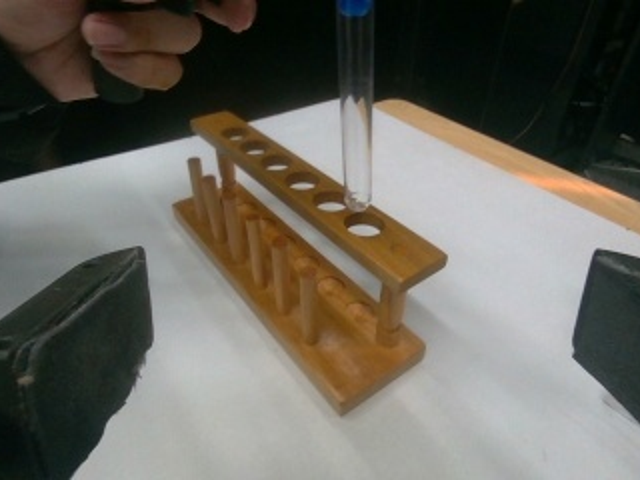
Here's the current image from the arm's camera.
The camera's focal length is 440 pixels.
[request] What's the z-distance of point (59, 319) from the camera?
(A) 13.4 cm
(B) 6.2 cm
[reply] B
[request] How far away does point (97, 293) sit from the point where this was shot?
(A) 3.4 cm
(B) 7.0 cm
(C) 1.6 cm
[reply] B
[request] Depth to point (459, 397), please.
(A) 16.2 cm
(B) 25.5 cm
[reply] B
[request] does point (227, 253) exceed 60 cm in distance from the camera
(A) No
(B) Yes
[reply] A
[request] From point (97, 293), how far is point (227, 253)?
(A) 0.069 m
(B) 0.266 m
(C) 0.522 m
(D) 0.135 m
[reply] B
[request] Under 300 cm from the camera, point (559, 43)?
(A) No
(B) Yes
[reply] B
